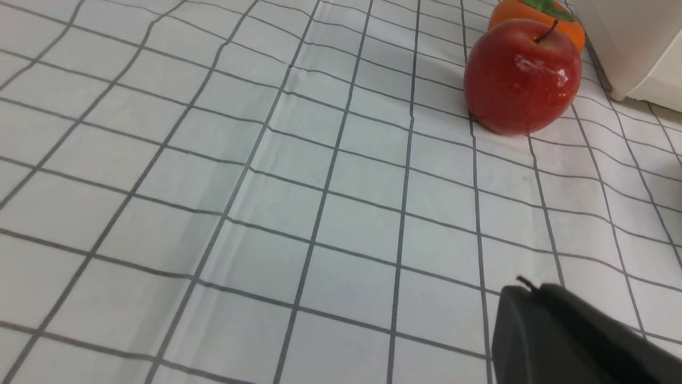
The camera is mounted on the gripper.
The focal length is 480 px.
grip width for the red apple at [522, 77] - 77 mm.
